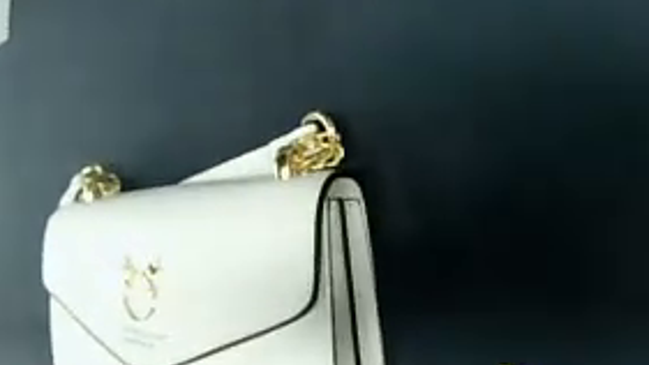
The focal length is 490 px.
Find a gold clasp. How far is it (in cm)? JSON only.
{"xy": [317, 149], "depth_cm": 22.4}
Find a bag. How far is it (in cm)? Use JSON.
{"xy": [225, 287], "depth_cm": 20.2}
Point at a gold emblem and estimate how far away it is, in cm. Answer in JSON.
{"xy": [142, 292], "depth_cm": 22.7}
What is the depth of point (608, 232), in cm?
17.8
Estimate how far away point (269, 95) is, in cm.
25.6
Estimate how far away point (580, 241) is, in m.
0.184
